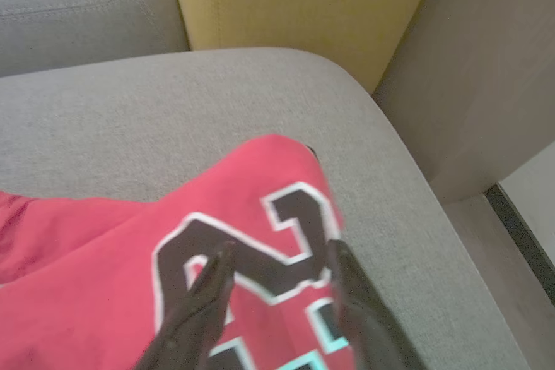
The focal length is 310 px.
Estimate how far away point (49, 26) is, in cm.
34.6
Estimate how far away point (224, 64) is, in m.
0.291
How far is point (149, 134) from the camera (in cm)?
23.0
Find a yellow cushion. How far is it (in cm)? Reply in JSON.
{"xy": [336, 15], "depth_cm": 36.5}
